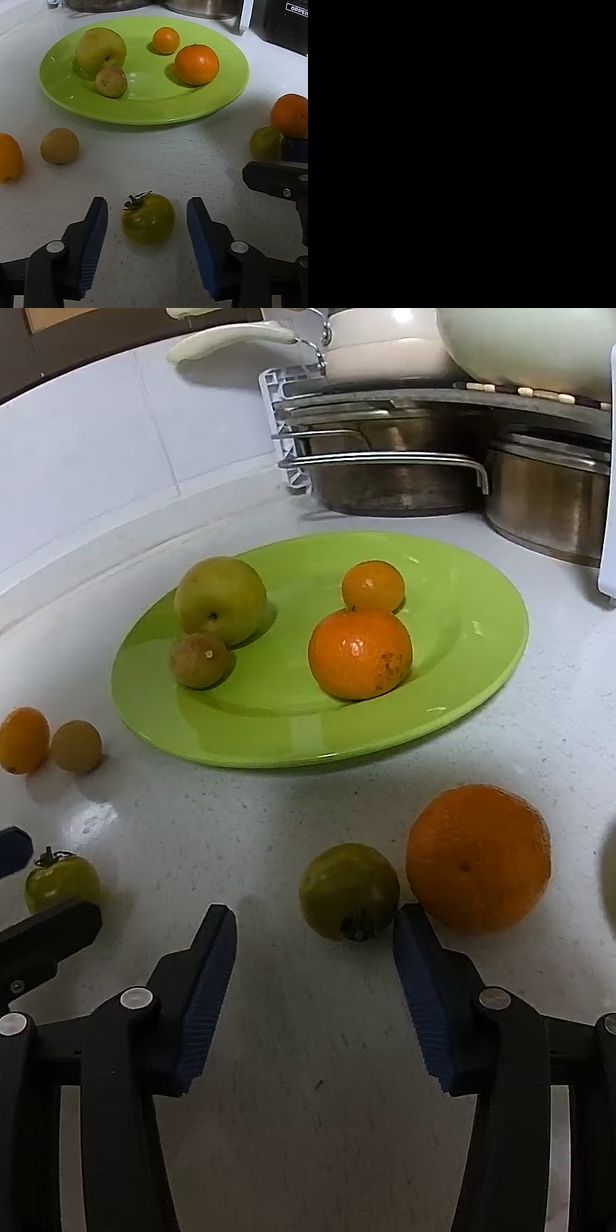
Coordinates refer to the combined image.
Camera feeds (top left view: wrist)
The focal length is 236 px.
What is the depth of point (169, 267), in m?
0.12
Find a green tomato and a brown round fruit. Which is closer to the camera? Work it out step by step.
Green tomato: at (148, 223), depth ≈ 11.4 cm
Brown round fruit: at (59, 145), depth ≈ 15.0 cm
Comparison: 11.4 < 15.0
Closer to the camera: green tomato
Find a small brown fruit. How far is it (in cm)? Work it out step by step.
Pixel: (111, 81)
Opposite edges: (94, 82), (127, 82)
Apparent size = 127 - 94 = 33 px
Actual size ≈ 2.8 cm
Distance = focal length * actual size / apparent size = 236 * 2.8 / 33 = 20.0 cm
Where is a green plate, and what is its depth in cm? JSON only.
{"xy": [150, 109], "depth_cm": 17.8}
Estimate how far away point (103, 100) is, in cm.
18.8
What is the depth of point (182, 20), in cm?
29.3
